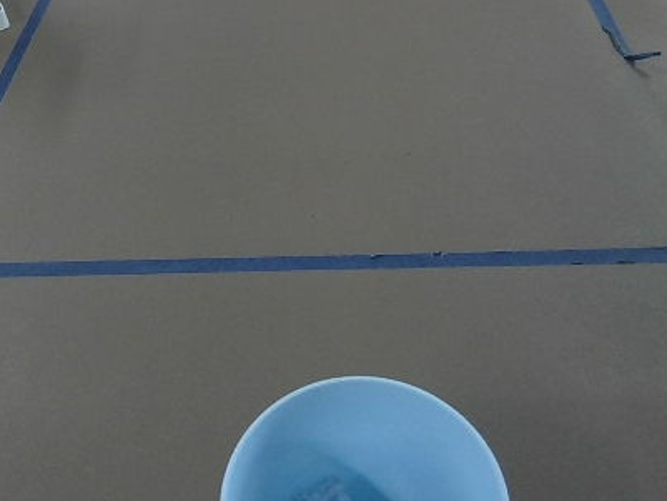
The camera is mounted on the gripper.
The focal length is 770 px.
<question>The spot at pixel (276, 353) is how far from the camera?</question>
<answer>34.6 cm</answer>
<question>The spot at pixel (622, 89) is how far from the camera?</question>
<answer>47.6 cm</answer>
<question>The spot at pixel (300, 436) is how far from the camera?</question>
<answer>24.0 cm</answer>
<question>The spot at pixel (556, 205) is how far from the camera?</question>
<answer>40.8 cm</answer>
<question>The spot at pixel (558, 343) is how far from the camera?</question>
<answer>34.7 cm</answer>
